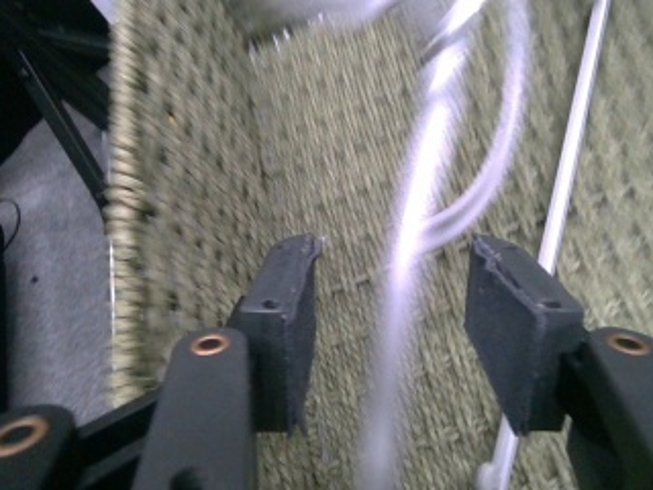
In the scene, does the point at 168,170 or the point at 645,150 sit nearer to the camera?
the point at 168,170

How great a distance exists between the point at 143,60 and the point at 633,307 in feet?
0.68

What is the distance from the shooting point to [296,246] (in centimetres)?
10.9

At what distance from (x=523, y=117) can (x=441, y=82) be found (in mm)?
48

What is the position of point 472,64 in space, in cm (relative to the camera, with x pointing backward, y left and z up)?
(-23.6, -7.9, 9.8)

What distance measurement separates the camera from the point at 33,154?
120.7 centimetres

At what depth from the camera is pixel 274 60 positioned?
28.0 centimetres

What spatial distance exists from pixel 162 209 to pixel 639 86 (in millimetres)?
220

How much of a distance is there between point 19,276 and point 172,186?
1.17 m

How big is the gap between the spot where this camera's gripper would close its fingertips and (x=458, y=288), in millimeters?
96

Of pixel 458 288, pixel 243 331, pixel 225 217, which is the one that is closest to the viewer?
pixel 243 331

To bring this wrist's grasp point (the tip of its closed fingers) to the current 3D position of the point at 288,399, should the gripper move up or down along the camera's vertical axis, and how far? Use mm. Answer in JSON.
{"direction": "down", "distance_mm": 19}

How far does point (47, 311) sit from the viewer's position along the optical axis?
1027mm

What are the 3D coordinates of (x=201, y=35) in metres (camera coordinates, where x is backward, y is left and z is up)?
(-0.214, 0.060, 0.100)

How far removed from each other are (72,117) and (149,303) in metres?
1.27

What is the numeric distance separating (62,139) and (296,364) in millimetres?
1168

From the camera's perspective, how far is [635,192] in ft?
0.62

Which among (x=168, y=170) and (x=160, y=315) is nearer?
(x=160, y=315)

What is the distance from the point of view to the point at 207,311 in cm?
14.2

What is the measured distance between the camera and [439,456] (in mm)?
177

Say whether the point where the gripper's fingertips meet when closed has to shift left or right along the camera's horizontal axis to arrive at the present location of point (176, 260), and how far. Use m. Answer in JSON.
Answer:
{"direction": "left", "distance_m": 0.059}

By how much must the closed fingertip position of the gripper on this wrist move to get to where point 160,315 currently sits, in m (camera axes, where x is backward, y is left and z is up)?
(-0.004, 0.058, -0.011)

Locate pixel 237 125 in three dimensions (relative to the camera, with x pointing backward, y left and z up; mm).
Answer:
(-223, 44, 60)

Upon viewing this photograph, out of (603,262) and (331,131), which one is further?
(331,131)

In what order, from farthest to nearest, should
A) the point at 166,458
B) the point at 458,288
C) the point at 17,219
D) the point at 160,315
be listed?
the point at 17,219
the point at 458,288
the point at 160,315
the point at 166,458

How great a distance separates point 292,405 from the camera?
0.256 ft

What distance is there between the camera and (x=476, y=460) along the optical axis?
172 mm
